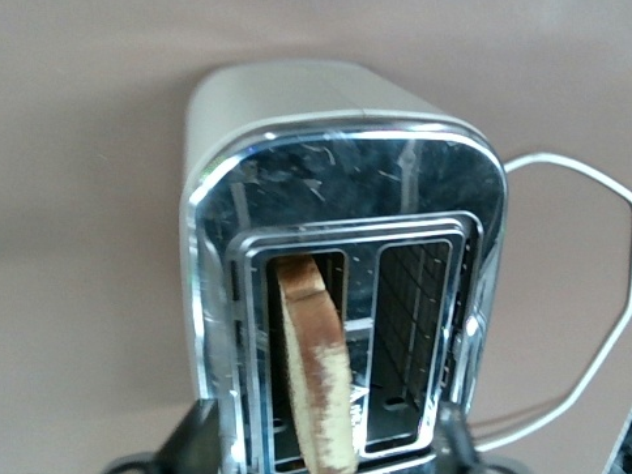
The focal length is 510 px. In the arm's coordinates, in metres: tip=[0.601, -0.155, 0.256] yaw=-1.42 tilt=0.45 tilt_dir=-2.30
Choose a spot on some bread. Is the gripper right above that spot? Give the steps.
Bread: at (315, 375)
Going straight down, the gripper lands at: (300, 331)
Error right in the picture ≈ 0.004 m
Error up in the picture ≈ -0.018 m
Picture right, in the arm's axes = (cos(yaw), sin(yaw)) = (cos(-1.42), sin(-1.42)) = (0.150, -0.989)
Picture up, in the arm's axes = (-sin(yaw), cos(yaw)) = (0.989, 0.150)
Move = error right × picture right + error up × picture up = 0.004 × (0.150, -0.989) + (-0.018) × (0.989, 0.150) = (-0.017, -0.007) m
New position = tip + move = (0.601, -0.155) + (-0.017, -0.007) = (0.584, -0.162) m
Length of the move = √((-0.017)² + (-0.007)²) = 0.018 m
Lined up (within 0.02 m)? 0.018 < 0.02, so yes
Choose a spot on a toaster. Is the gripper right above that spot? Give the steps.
Toaster: at (336, 174)
Going straight down, the gripper lands at: (300, 331)
Error right in the picture ≈ 0.022 m
Error up in the picture ≈ 0.060 m
Picture right, in the arm's axes = (cos(yaw), sin(yaw)) = (cos(-1.42), sin(-1.42)) = (0.150, -0.989)
Picture up, in the arm's axes = (-sin(yaw), cos(yaw)) = (0.989, 0.150)
Move = error right × picture right + error up × picture up = 0.022 × (0.150, -0.989) + 0.060 × (0.989, 0.150) = (0.063, -0.013) m
New position = tip + move = (0.601, -0.155) + (0.063, -0.013) = (0.664, -0.168) m
Length of the move = √(0.063² + (-0.013)²) = 0.064 m
Lined up (within 0.02 m)? 0.064 ≥ 0.02, so no
